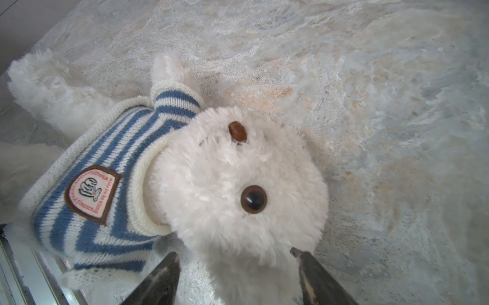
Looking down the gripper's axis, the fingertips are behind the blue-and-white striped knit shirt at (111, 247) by 2.3 centimetres.
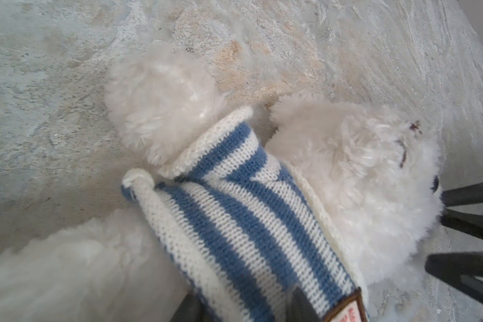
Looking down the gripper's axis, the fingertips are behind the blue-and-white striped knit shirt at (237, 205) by 2.3 centimetres.
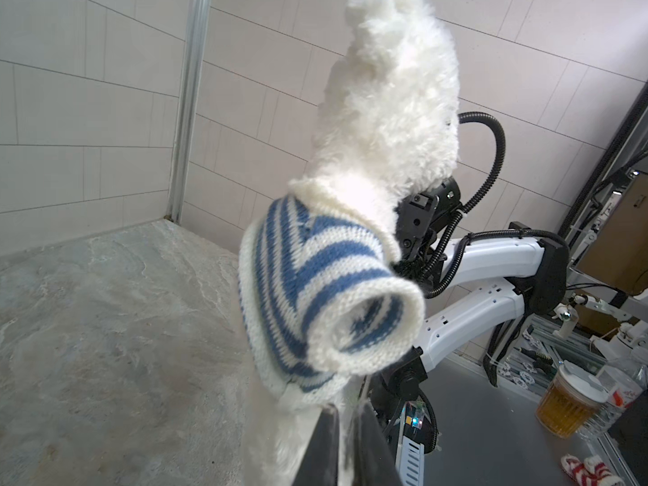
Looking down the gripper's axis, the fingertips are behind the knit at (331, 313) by 3.6 centimetres.
